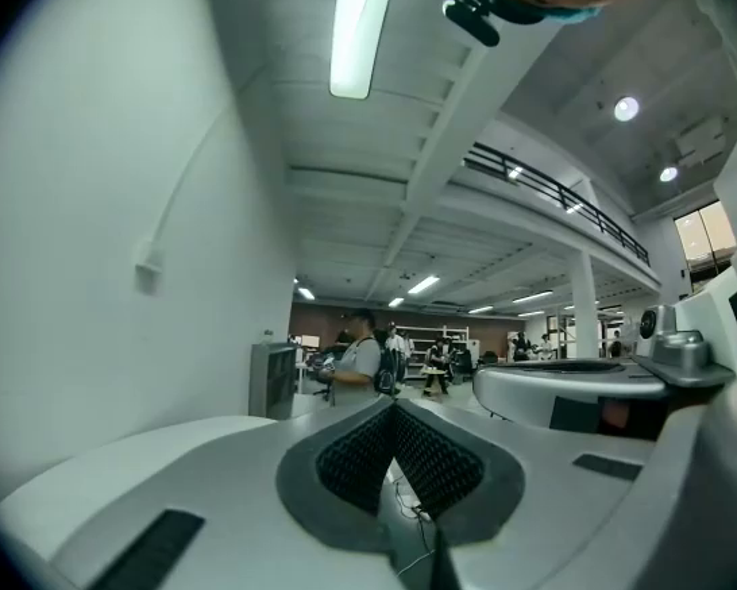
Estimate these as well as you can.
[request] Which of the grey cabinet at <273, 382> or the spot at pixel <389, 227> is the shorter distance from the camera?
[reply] The grey cabinet at <273, 382>.
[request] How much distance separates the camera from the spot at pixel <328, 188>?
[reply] About 1.69 meters.
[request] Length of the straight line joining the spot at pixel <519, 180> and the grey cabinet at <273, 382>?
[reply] About 3.66 meters.
